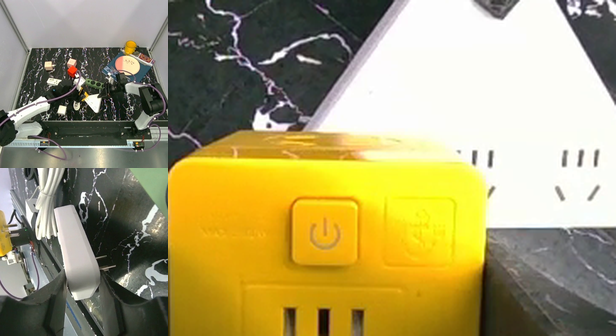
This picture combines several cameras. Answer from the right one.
sensor-to-yellow cube socket at <329, 316> distance:
121 mm
3D distance between the point at <372, 237> and the yellow cube socket at <329, 316>:
17 mm
distance between the point at <417, 257> and the point at <253, 164>:
34 mm
sensor-to-point at <431, 43> distance:
248 mm
the point at <372, 237> depth:
120 mm
estimated 3D distance, the point at <431, 43> to the point at <522, 142>:
51 mm
